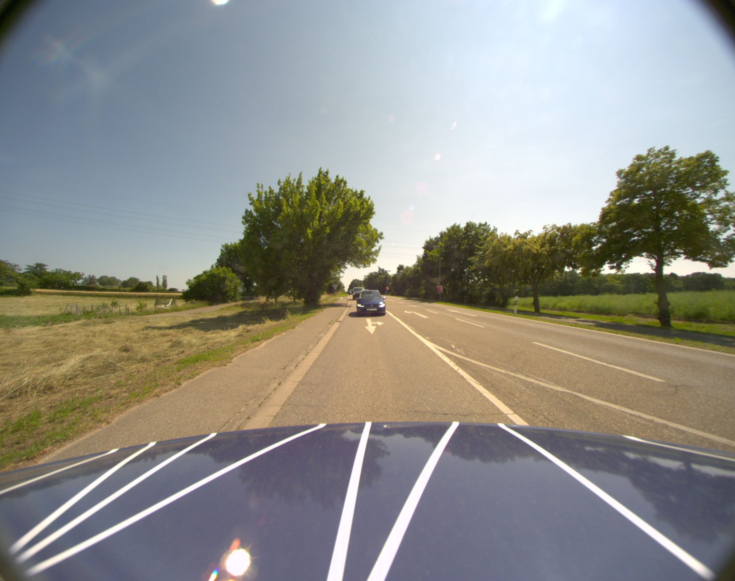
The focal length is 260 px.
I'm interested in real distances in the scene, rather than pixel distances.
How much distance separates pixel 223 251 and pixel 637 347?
57.9m

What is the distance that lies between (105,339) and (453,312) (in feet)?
66.9

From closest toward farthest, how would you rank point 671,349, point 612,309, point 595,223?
point 671,349, point 595,223, point 612,309

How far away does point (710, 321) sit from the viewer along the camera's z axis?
15.7 m

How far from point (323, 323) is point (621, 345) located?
36.1 ft

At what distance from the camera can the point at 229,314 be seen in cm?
3003

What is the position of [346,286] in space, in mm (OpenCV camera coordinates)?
(-6050, -1791, 68113)

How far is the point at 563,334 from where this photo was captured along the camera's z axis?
879 centimetres

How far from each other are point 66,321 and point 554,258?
4101 cm

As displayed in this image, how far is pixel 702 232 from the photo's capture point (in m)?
11.4

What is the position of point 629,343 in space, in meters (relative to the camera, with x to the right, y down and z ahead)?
(7.21, 1.39, 7.14)

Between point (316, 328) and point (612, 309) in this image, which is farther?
point (612, 309)

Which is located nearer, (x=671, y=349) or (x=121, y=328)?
(x=671, y=349)

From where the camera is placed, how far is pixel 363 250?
26.3 metres

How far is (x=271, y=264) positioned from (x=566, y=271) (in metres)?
26.7

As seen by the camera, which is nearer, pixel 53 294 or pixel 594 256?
pixel 594 256

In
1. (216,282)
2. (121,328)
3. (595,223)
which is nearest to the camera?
(595,223)

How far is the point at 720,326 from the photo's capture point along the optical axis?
49.1ft

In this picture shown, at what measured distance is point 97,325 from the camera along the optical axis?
2299 cm

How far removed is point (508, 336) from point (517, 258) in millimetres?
15479

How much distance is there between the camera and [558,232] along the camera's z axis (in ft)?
62.6

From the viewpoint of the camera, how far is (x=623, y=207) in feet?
39.6

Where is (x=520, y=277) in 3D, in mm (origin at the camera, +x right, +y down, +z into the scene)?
(12179, -1260, 20765)
